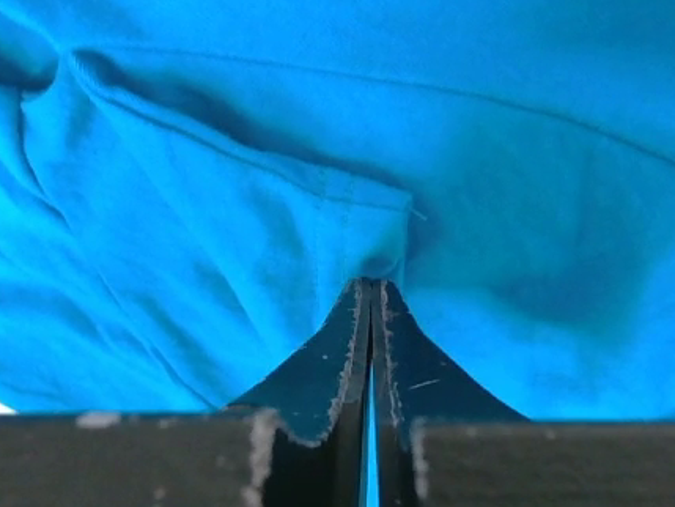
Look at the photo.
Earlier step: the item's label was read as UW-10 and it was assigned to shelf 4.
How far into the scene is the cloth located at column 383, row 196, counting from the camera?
The depth is 146 millimeters.

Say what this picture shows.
A close view of bright blue fabric with stitched seams, with the dark, worn jaws of a gripper over it.

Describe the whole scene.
Bright blue fabric fills almost the whole view, with soft folds, stitched seams and a hemmed edge near the middle. The dark, scuffed jaws of a gripper reach in from the bottom, with their tips close together at the fabric. A tiny patch of white shows at the left edge.

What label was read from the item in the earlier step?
The label was read as UW-10.

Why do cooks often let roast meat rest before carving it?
Resting helps the meat hold on to its juices when it is cut.

